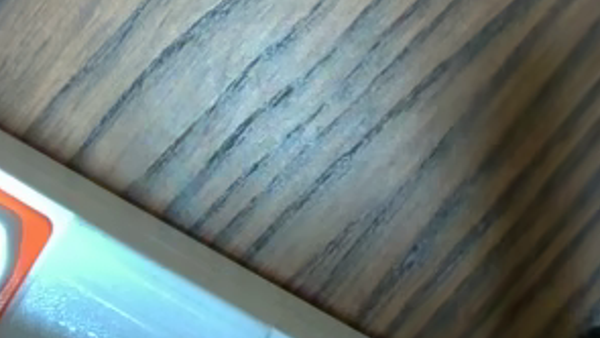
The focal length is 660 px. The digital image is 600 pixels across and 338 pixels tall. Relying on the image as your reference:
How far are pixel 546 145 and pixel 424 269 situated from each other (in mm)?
29

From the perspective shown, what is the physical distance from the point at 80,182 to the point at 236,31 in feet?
0.126

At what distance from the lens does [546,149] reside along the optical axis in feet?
0.358

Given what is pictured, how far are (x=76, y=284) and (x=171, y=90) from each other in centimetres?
3.8

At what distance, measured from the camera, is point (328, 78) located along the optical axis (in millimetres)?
113

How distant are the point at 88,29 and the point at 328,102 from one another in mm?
46

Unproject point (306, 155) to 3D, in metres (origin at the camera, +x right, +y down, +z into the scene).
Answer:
(0.001, -0.002, 0.115)

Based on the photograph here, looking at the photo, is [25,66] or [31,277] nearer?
[31,277]

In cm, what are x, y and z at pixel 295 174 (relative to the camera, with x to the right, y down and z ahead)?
(-0.1, 0.1, 11.6)

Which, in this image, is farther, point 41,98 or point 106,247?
point 41,98

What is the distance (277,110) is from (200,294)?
3.4 centimetres

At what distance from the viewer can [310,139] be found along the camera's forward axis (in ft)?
0.376

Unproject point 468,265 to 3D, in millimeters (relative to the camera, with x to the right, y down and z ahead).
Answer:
(28, 16, 113)

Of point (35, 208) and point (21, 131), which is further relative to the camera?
point (21, 131)

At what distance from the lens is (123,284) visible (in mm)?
99

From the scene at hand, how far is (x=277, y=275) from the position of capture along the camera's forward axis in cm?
11.8

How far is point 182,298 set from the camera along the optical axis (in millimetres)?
99

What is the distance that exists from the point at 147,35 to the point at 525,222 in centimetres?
7.3

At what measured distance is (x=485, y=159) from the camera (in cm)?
11.1

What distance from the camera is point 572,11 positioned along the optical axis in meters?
0.106

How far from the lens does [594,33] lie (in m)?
0.106
